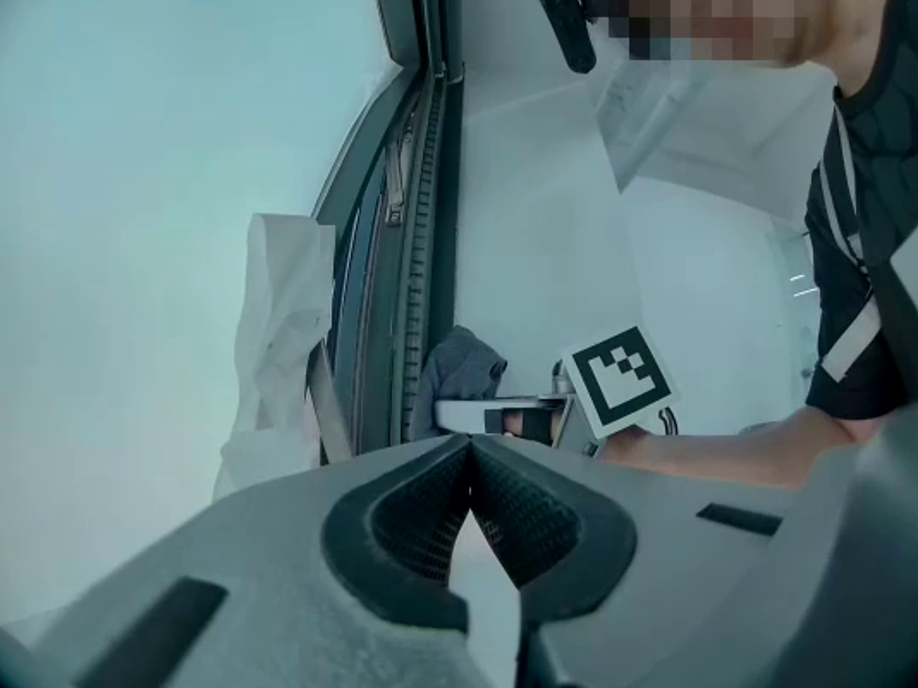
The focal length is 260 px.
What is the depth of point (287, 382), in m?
0.20
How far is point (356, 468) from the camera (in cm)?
7.6
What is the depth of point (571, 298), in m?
0.33
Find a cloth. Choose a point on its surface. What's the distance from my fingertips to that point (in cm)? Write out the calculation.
Where the fingertips would meet: pixel (485, 428), depth: about 11.0 cm
Cloth: pixel (463, 367), depth: about 24.4 cm
Forward = object depth - fingertip depth = 24.4 - 11.0 = 13.4 cm
Right of the fingertips: about -1.2 cm
Down from the fingertips: about 0.2 cm
Total distance = sqrt(forward^2 + right^2 + down^2) = sqrt(13.4^2 + (-1.2)^2 + 0.2^2) = 13.5 cm
